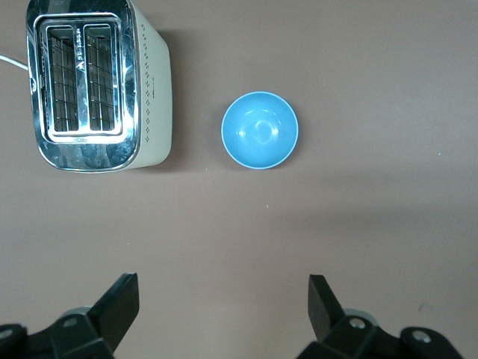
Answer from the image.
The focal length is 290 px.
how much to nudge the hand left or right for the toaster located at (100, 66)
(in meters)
0.197 meters to the left
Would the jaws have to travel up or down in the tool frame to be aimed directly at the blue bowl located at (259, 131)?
up
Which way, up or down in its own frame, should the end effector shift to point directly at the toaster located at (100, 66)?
up
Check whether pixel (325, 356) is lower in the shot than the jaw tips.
yes
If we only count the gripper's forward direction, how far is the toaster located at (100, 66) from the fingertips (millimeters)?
277 millimeters
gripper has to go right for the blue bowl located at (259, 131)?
yes
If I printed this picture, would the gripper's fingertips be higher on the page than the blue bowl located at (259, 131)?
no
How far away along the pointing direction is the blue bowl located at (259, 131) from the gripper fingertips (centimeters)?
39.5 centimeters
